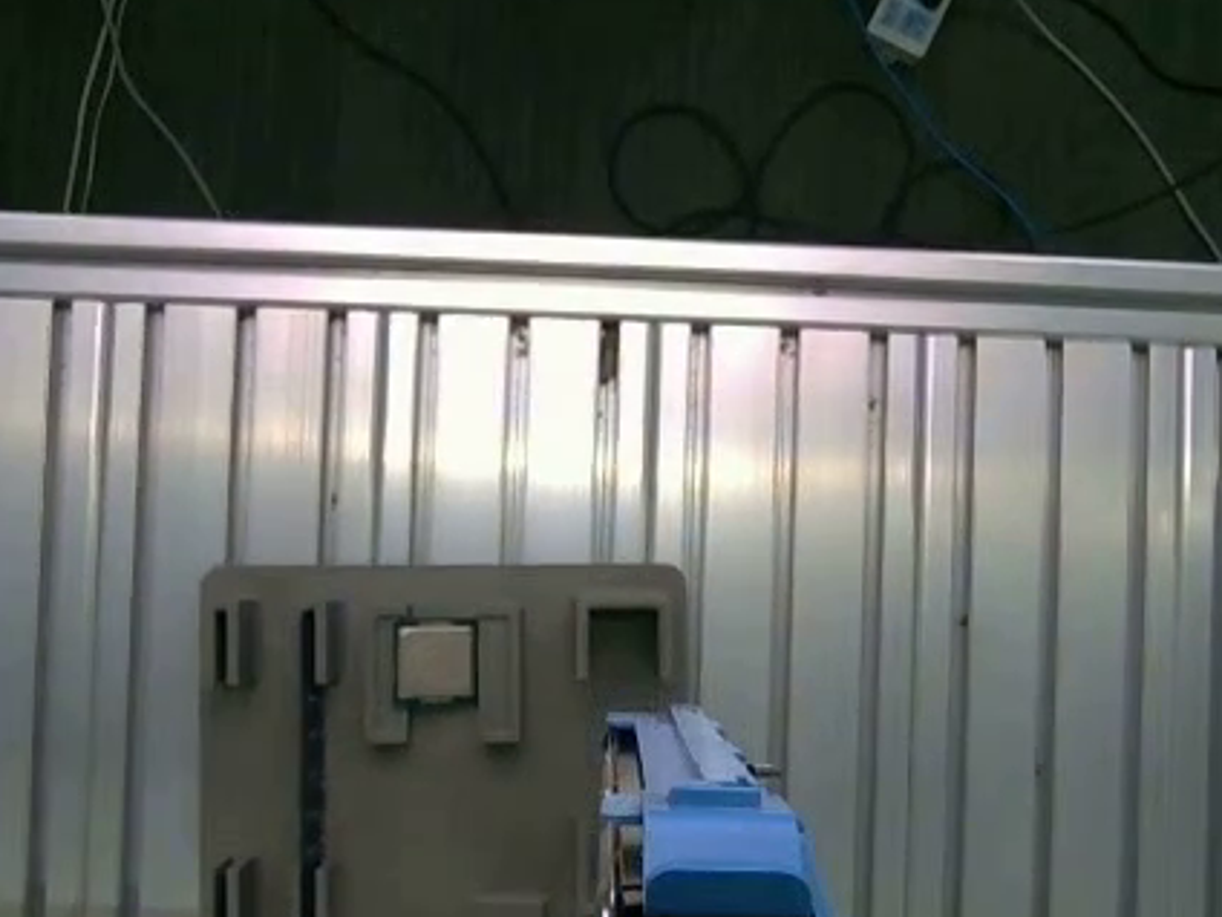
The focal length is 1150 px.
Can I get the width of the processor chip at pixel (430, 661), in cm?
approx. 3.2 centimetres
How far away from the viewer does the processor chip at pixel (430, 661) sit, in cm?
approx. 48.1 centimetres
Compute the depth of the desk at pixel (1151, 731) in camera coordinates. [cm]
approx. 51.1 centimetres
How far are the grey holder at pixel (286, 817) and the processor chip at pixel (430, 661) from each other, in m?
approx. 0.091 metres
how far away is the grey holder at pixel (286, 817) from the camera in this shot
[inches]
approx. 19.1 inches
